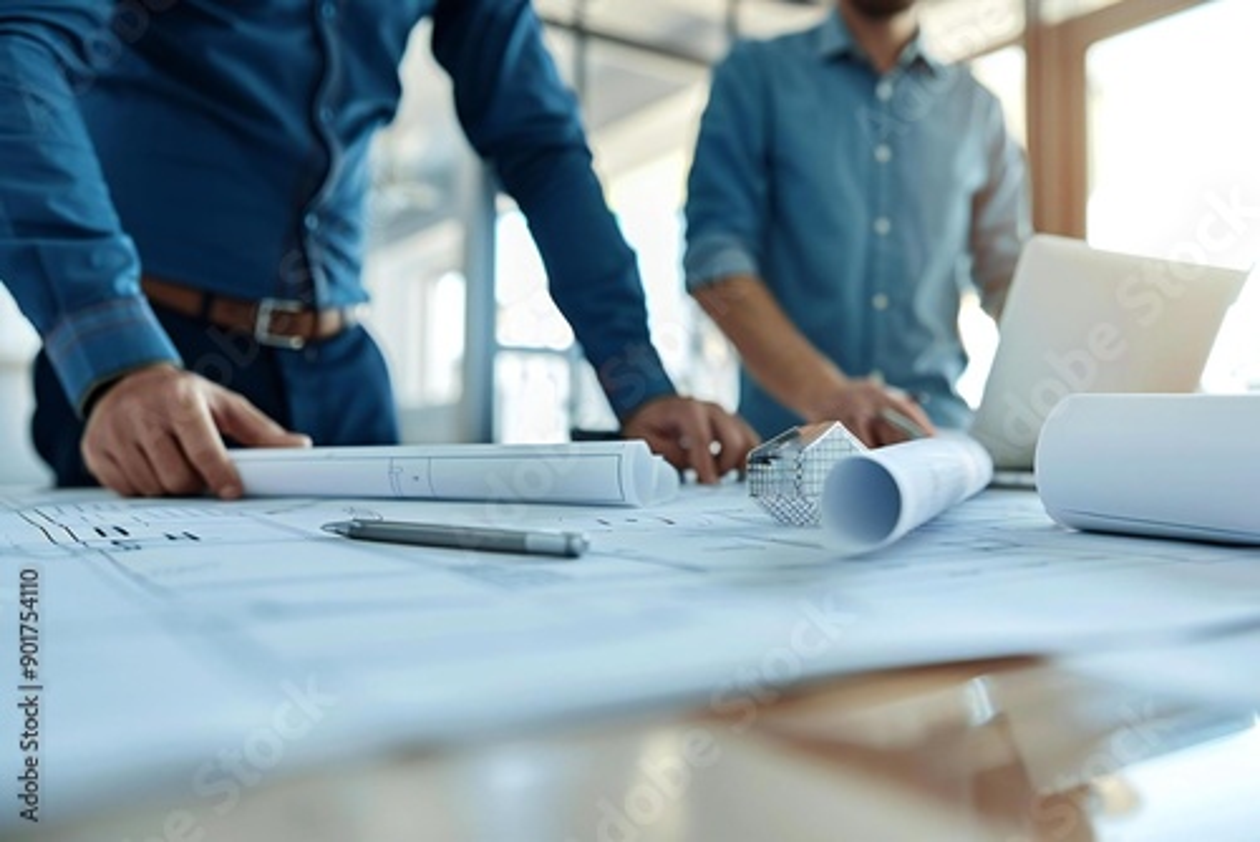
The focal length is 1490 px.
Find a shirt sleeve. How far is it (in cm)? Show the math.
Location: (729, 175)
Edge pixels: (714, 281), (744, 44)
Apparent size = √((744 - 714)² + (281 - 44)²) = 239 px
True size ≈ 33.2 cm
Depth = focal length × true size / apparent size = 1490 × 33.2 / 239 = 207.0 cm
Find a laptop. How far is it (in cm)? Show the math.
Location: (1094, 336)
Edge pixels: (971, 427), (1246, 271)
Apparent size = √((1246 - 971)² + (427 - 271)²) = 316 px
True size ≈ 27.8 cm
Depth = focal length × true size / apparent size = 1490 × 27.8 / 316 = 131.1 cm
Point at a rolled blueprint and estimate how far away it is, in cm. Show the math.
Location: (467, 472)
Edge pixels: (235, 462), (674, 472)
Apparent size = √((674 - 235)² + (472 - 462)²) = 439 px
True size ≈ 32.3 cm
Depth = focal length × true size / apparent size = 1490 × 32.3 / 439 = 109.6 cm
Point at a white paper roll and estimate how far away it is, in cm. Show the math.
Location: (898, 490)
Edge pixels: (822, 523), (986, 452)
Apparent size = √((986 - 822)² + (523 - 452)²) = 179 px
True size ≈ 10.2 cm
Depth = focal length × true size / apparent size = 1490 × 10.2 / 179 = 84.9 cm
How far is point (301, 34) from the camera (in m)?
1.514
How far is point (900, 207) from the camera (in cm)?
212.7
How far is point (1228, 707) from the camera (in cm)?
63.6
